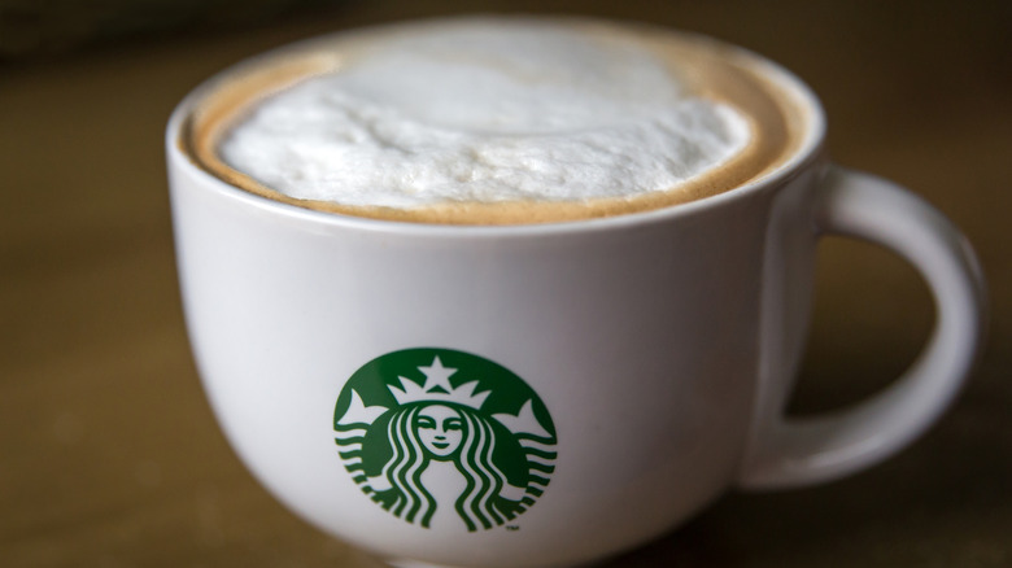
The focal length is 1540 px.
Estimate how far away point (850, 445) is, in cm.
26.3
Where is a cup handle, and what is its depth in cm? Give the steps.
Pixel: (790, 317)
Edge pixels: (811, 483), (899, 187)
Size in pixels = √((899 − 811)² + (483 − 187)²) = 309 px
Real size ≈ 5.0 cm
Distance from the camera = focal length × real size ÷ size in pixels = 1540 × 5.0 ÷ 309 = 24.9 cm
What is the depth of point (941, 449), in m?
0.291
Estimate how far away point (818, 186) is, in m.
0.246
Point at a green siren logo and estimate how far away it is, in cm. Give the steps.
Pixel: (445, 437)
Edge pixels: (336, 406), (552, 471)
Size in pixels = √((552 − 336)² + (471 − 406)²) = 226 px
Real size ≈ 3.4 cm
Distance from the camera = focal length × real size ÷ size in pixels = 1540 × 3.4 ÷ 226 = 23.2 cm
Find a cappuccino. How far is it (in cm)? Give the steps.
Pixel: (494, 122)
Edge pixels: (188, 127), (801, 117)
Size in pixels = √((801 − 188)² + (127 − 117)²) = 613 px
Real size ≈ 10.1 cm
Distance from the camera = focal length × real size ÷ size in pixels = 1540 × 10.1 ÷ 613 = 25.4 cm
